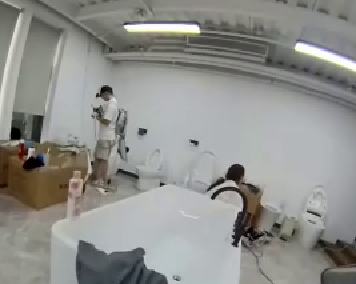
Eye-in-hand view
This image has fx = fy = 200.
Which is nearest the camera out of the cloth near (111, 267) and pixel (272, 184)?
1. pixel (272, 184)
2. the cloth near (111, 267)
2.
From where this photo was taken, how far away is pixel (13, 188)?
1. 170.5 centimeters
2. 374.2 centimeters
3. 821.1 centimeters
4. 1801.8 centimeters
1.
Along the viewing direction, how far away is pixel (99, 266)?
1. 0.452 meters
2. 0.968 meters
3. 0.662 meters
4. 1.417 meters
1.
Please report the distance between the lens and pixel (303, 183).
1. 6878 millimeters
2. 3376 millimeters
2.
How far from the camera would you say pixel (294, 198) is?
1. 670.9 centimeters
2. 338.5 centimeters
2.
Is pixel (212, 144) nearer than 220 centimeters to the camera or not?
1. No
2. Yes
1.
